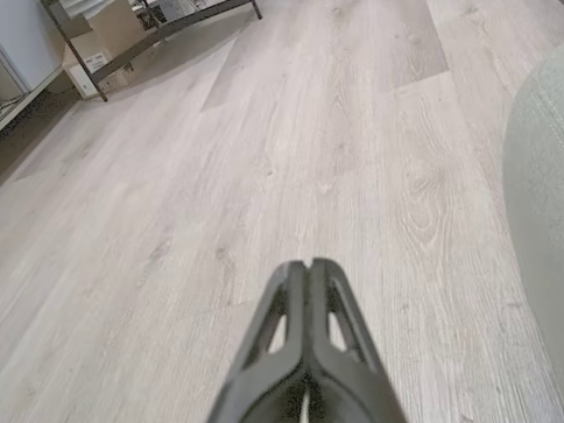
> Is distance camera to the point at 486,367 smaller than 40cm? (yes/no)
No.
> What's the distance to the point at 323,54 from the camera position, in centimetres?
Roughly 166cm.
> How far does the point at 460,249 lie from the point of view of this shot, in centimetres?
Roughly 80cm.
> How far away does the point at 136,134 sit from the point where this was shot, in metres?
Roughly 1.79m.
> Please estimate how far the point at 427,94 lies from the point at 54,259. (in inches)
Roughly 36in.
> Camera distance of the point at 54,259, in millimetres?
Roughly 1349mm.
